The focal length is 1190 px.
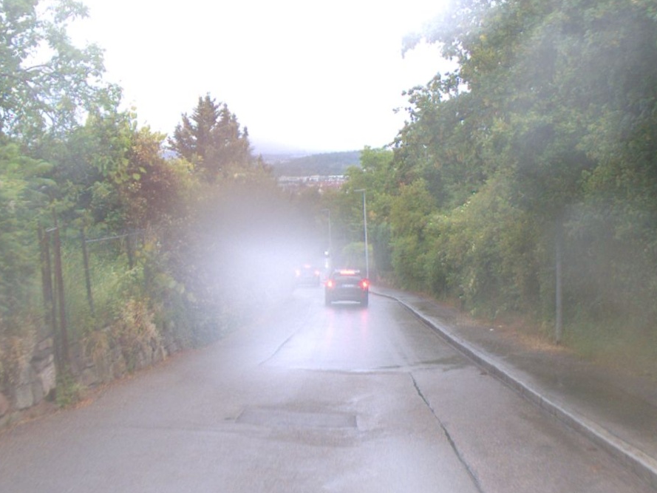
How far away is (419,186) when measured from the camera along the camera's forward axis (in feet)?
183

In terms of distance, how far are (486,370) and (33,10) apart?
388 inches

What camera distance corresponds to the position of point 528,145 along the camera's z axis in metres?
20.6

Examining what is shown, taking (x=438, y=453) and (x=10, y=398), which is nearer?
(x=438, y=453)

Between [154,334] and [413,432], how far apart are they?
856 cm

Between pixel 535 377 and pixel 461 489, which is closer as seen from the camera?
pixel 461 489

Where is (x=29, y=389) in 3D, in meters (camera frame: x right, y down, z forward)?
(-2.92, 1.34, 11.86)

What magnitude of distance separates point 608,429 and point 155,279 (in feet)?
38.1

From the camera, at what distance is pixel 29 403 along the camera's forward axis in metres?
11.9

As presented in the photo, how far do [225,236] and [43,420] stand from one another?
12860 millimetres

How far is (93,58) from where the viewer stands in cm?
2218

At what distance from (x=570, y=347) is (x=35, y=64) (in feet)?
35.0

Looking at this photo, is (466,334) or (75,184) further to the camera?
(466,334)

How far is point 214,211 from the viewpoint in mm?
24238

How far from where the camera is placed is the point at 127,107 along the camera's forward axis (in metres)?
21.7

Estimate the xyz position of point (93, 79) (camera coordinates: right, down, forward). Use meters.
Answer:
(-4.08, -2.76, 21.22)

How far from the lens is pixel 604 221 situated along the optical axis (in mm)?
18540

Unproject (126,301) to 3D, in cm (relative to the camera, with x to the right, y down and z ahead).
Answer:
(-291, 77, 1745)

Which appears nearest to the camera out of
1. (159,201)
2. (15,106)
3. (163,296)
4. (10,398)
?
(10,398)

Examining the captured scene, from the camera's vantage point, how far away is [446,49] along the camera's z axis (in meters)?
20.6

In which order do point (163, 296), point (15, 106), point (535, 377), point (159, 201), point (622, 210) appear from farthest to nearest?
point (159, 201), point (15, 106), point (163, 296), point (622, 210), point (535, 377)

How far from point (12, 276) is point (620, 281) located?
1115 cm

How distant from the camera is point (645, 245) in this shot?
632 inches
